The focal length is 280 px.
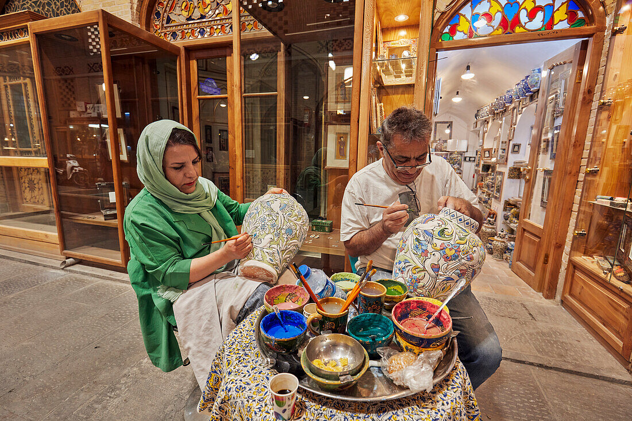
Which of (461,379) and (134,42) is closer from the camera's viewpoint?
(461,379)

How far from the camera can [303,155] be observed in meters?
2.88

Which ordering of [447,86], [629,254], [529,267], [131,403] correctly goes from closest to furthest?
[131,403]
[629,254]
[529,267]
[447,86]

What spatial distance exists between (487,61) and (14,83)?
766 centimetres

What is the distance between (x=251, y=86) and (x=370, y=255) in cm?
218

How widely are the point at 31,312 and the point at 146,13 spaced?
358 cm

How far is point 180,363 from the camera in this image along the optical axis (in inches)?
59.2

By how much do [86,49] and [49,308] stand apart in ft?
9.06

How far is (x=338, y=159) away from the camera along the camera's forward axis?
2.69 meters

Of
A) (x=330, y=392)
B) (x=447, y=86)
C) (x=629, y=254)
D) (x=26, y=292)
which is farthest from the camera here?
(x=447, y=86)

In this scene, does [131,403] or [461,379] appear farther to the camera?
[131,403]

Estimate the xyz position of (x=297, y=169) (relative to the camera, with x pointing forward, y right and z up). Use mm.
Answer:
(2914, -193, 427)

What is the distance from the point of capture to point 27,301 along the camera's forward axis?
9.32 ft

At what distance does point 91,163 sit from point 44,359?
7.84 ft

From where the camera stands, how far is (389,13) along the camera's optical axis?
8.34 ft

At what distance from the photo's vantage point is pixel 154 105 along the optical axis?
361 cm

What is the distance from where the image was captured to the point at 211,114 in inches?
143

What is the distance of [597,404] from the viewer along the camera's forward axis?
1.78m

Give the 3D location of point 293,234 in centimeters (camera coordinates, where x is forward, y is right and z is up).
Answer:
(152, -12, -13)

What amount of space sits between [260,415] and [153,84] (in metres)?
4.06

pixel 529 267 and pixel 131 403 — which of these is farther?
pixel 529 267

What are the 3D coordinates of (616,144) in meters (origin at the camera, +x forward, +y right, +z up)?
(2.40, 2.56, 0.56)

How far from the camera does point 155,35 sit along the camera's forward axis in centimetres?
321
